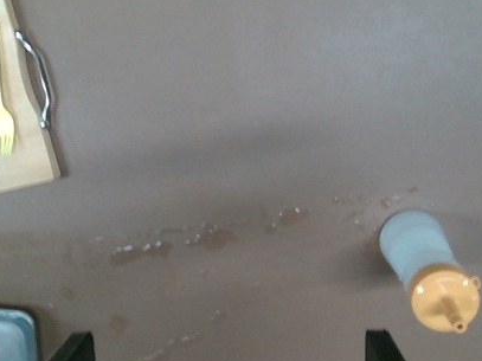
The TCP must translate sideways to align with the sauce bottle @ column 424, row 263, by 151 millimeters right.
